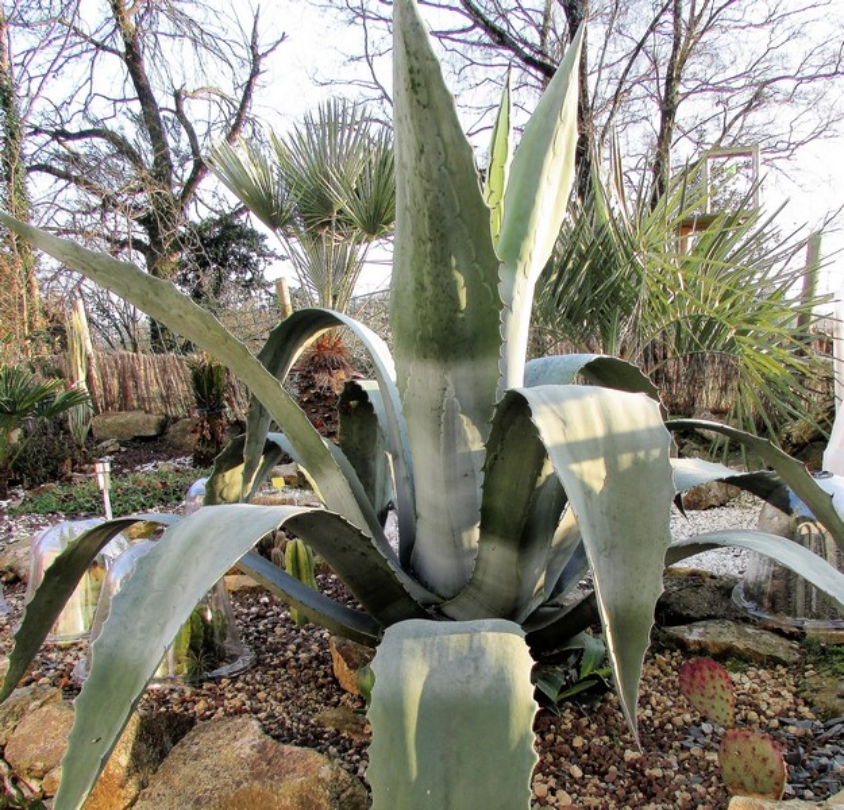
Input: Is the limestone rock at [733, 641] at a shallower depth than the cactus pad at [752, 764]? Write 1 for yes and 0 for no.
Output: 0
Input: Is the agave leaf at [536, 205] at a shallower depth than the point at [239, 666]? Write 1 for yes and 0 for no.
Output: 1
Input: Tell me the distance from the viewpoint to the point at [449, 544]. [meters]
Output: Its depth is about 1.804 m.
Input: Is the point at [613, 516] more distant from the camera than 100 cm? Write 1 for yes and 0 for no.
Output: 1
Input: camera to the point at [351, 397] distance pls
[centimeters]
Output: About 212.7 cm.
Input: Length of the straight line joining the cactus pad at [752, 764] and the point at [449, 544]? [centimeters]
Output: It's about 59.6 cm.
